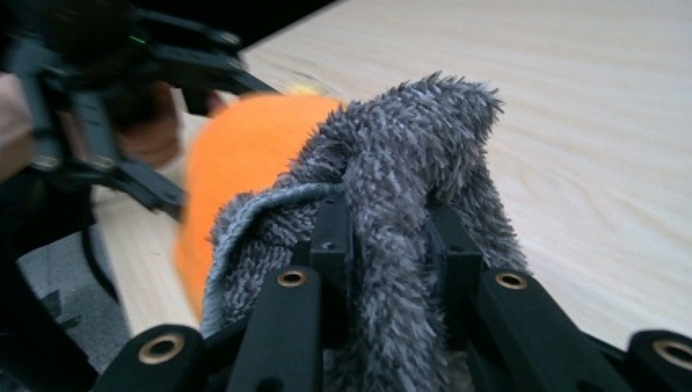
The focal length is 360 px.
What's the camera's distance to the spot at (591, 208)?
19.8 centimeters

Estimate depth: the spot at (229, 51).
21.5 centimeters

what's the gap in depth from the spot at (529, 245) to the spot at (186, 142)
18.8 centimeters

I'm trying to tell which is farther from the camera, the spot at (634, 355) or the spot at (95, 293).
the spot at (95, 293)

Along the viewing direction, how far away is the spot at (474, 316)?
6.9 centimeters

